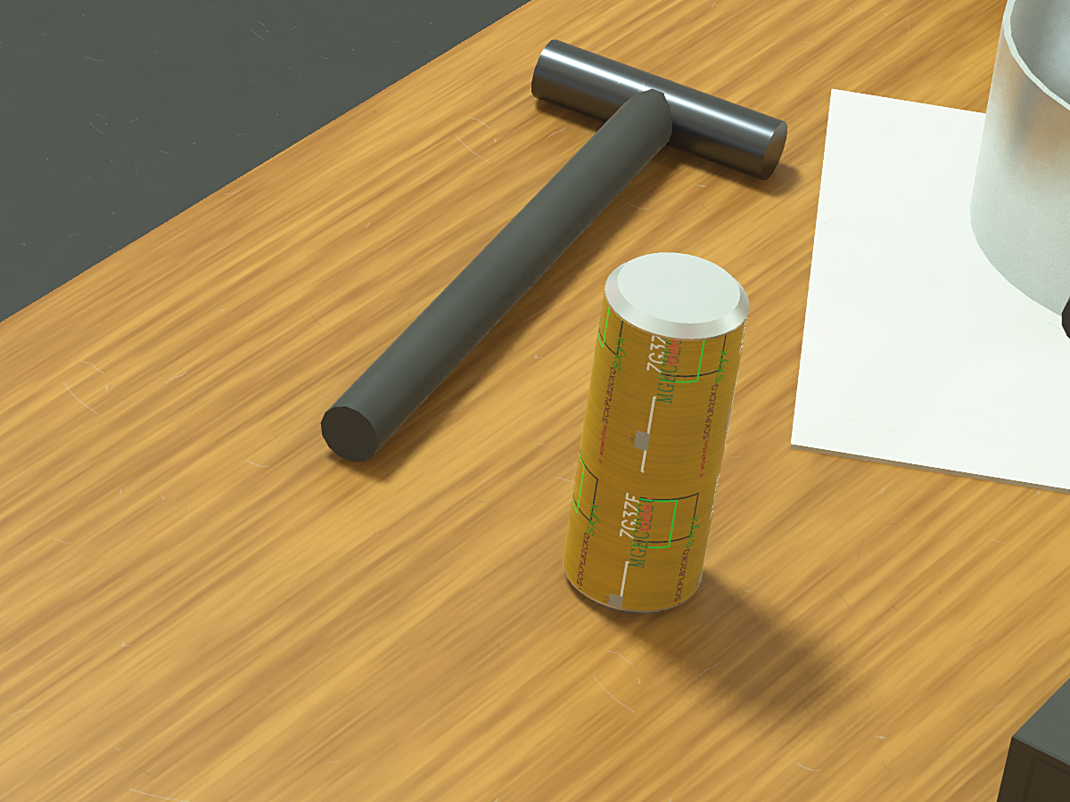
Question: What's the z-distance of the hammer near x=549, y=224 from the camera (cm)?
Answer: The depth is 194 centimetres.

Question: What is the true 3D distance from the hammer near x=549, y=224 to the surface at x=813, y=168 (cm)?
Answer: They're about 16 centimetres apart.

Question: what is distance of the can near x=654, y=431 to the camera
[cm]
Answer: 173 centimetres.

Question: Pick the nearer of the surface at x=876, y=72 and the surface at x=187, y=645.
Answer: The closer one is the surface at x=187, y=645.

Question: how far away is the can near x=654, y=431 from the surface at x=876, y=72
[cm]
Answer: approx 44 centimetres

